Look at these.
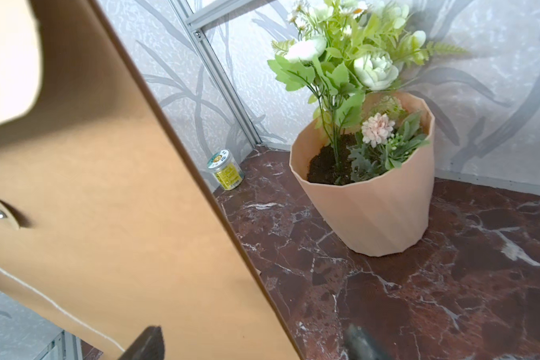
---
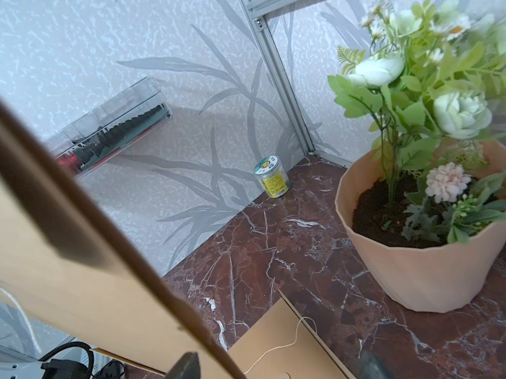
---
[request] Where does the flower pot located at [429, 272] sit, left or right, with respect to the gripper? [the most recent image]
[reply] Right.
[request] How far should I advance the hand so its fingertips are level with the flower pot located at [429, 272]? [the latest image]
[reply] 16.8cm.
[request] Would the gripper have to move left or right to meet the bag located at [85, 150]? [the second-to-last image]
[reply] Left.
